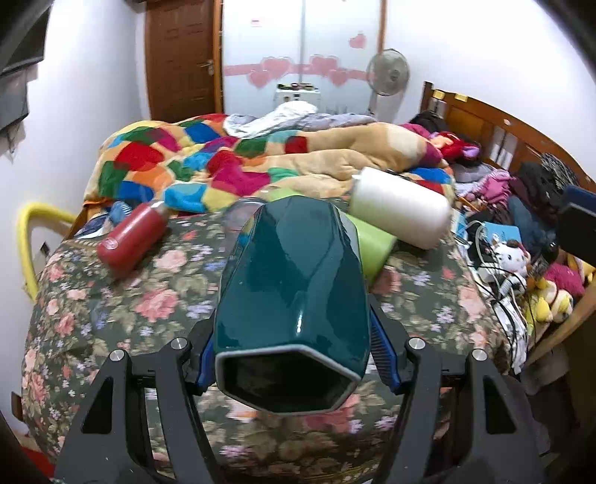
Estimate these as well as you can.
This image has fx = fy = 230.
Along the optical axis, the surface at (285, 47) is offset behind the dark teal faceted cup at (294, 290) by 1.396 m.
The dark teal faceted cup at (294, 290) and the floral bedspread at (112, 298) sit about 0.296 m from each other.
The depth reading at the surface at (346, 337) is 0.066 m.
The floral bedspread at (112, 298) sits 0.221 m from the camera.
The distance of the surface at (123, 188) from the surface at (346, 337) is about 0.679 m.
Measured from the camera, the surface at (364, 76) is 1.741 m away.
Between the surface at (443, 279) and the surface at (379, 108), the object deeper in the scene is the surface at (379, 108).
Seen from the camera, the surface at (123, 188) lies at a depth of 0.488 m.
